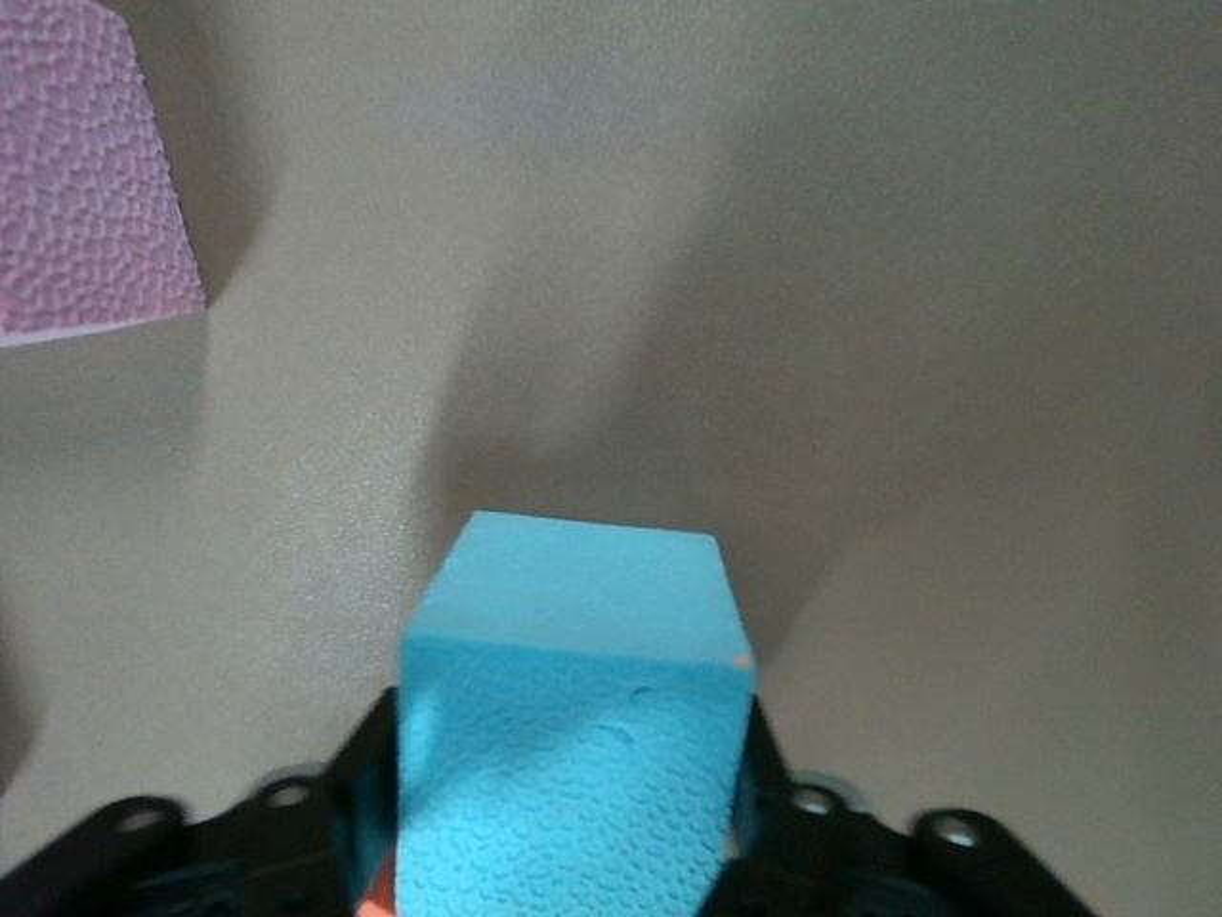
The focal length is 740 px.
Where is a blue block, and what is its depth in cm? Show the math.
Location: (579, 686)
Edges: (399, 713), (747, 717)
Apparent span = √((747 - 399)² + (717 - 713)²) = 348 px
Actual span ≈ 5.8 cm
Depth = focal length × actual span / apparent span = 740 × 5.8 / 348 = 12.3 cm
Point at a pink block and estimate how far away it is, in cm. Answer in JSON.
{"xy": [96, 253], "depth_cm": 13.4}
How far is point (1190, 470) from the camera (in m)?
0.176
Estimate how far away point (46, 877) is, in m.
0.094
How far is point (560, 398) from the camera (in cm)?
17.2
